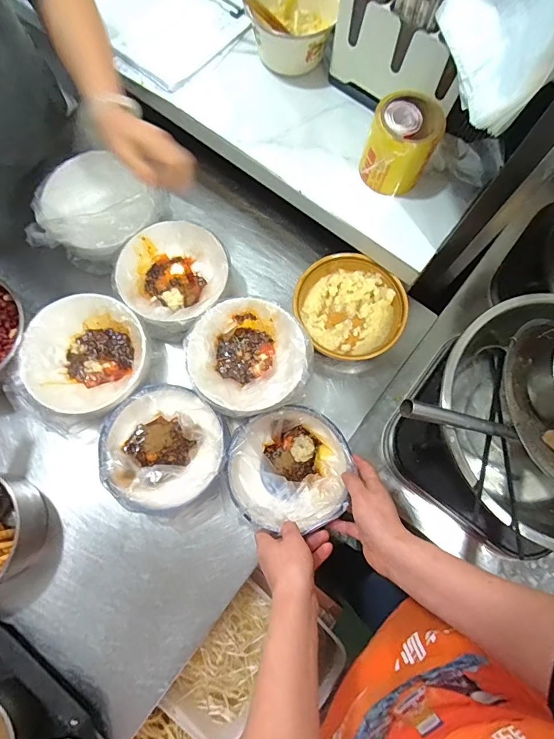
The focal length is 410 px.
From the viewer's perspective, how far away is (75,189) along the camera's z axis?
689 mm

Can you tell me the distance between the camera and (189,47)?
70.8 cm

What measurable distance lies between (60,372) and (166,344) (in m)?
0.164

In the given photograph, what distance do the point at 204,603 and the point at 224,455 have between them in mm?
221

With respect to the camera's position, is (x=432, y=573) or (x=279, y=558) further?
(x=279, y=558)

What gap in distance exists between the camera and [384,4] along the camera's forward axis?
1.814 ft

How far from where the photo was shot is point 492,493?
2.010 feet

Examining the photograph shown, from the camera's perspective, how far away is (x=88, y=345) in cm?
65.2

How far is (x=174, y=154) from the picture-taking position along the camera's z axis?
55.7cm

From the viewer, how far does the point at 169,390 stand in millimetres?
610

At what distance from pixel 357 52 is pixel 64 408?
26.81 inches

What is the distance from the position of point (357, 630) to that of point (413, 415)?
2.036 feet

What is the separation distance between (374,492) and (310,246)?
448mm

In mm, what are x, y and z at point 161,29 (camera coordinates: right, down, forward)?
(-198, -584, 708)

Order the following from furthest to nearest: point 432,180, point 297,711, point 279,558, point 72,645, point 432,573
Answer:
point 432,180
point 72,645
point 279,558
point 432,573
point 297,711

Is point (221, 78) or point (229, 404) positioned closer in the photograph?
point (229, 404)

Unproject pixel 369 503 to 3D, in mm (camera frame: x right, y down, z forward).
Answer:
(113, 164, 504)

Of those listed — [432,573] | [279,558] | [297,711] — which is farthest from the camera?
[279,558]

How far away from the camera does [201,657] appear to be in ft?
2.039

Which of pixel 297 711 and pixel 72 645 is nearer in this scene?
pixel 297 711

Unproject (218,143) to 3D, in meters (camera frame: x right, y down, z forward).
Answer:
(-0.096, -0.372, 0.679)

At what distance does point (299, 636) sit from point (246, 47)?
2.894 ft

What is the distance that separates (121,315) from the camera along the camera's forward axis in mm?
612
